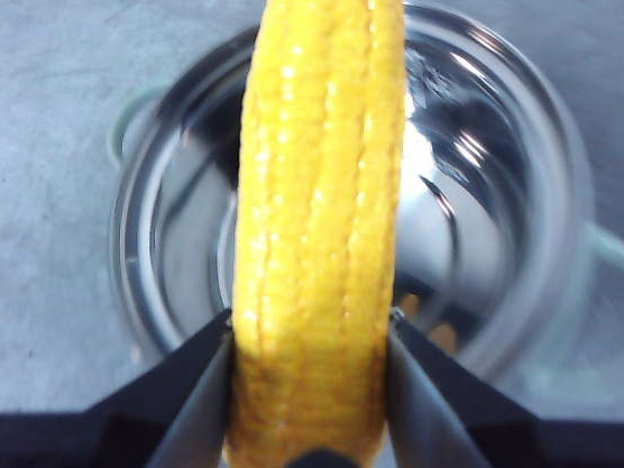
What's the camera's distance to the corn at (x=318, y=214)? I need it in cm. 10.4
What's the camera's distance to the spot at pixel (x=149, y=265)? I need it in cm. 28.1
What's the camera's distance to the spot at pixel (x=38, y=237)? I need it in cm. 45.9
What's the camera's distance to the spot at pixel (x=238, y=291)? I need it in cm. 11.1
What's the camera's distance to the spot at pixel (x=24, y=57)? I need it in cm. 55.0
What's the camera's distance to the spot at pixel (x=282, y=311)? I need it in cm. 10.6
